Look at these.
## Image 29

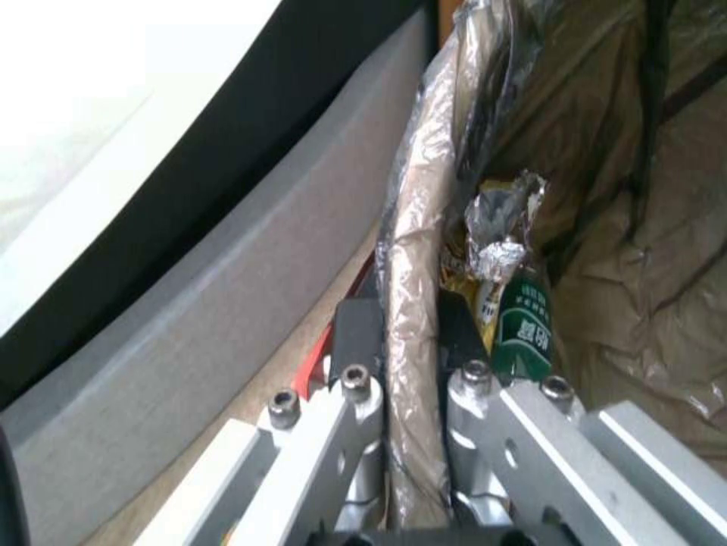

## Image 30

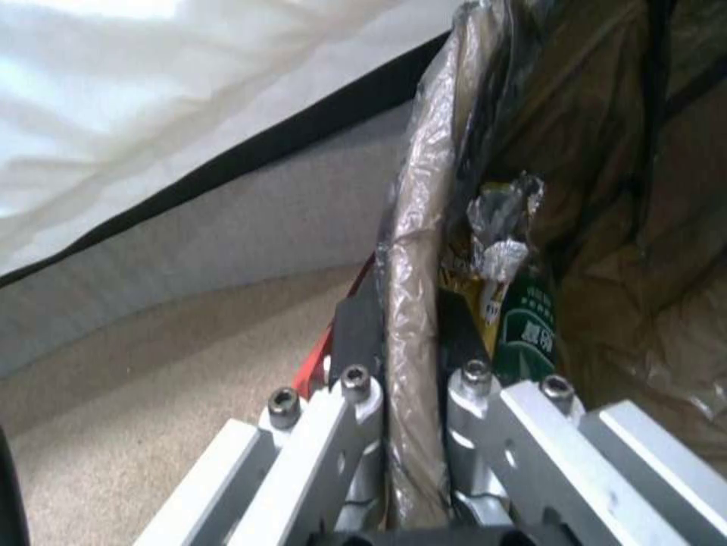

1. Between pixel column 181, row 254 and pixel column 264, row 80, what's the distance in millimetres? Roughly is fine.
288 mm
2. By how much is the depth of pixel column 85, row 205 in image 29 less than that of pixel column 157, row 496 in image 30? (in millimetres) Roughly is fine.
173 mm
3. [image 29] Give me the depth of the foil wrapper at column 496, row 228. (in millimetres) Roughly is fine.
180 mm
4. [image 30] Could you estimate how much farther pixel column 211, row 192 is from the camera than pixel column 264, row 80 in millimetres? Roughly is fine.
148 mm
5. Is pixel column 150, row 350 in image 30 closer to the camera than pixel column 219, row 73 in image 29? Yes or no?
no
